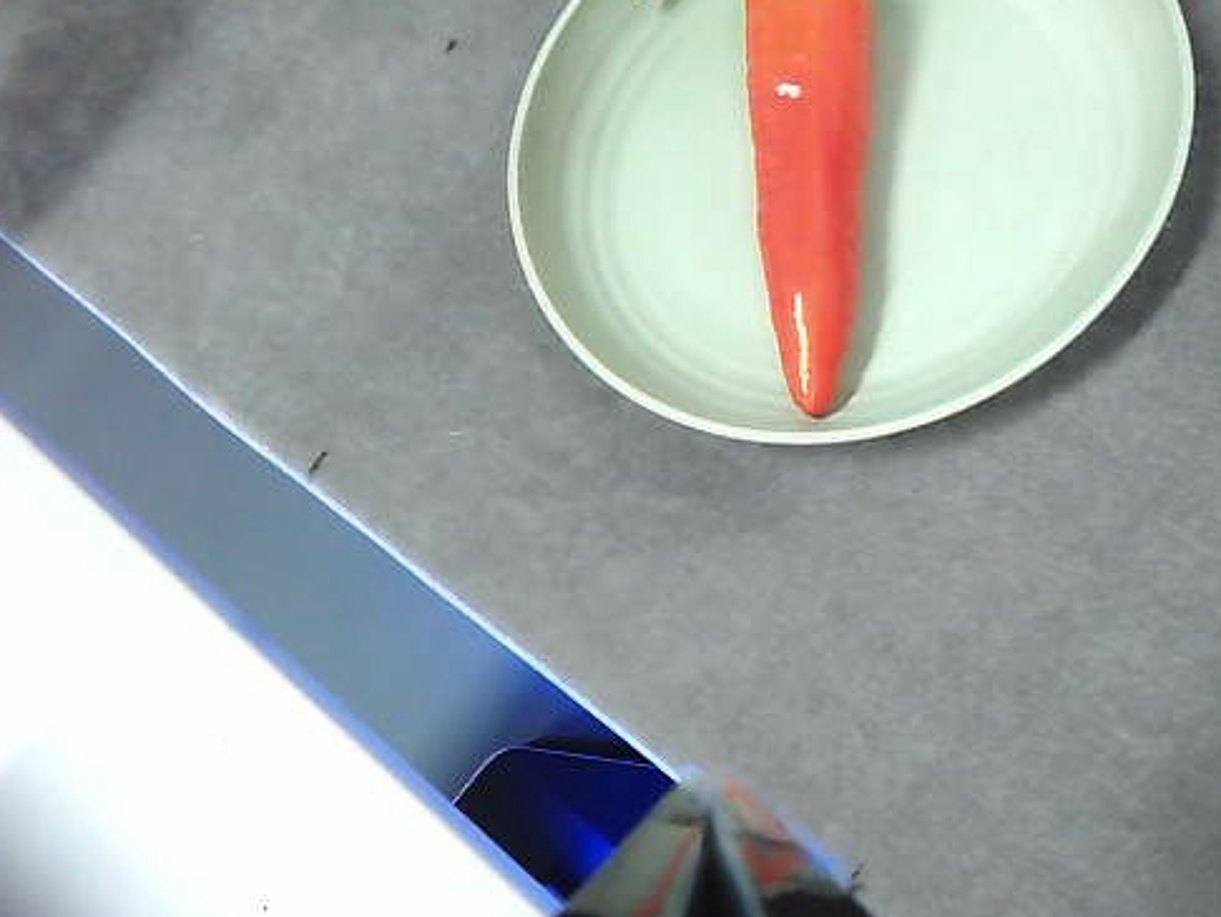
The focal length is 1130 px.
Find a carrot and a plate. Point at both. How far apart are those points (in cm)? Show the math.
Carrot: at (807, 167), depth ~ 33.0 cm
Plate: at (1018, 217), depth ~ 33.2 cm
Difference across the image ~ 6.3 cm
Depth difference = 33.2 - 33.0 = 0.2 cm
Straight-line distance = sqrt(difference across the image**2 + depth difference**2) = sqrt(6.3**2 + 0.2**2) = 6.3 cm
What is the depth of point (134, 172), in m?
0.42
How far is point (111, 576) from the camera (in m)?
0.38
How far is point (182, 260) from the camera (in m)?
0.41
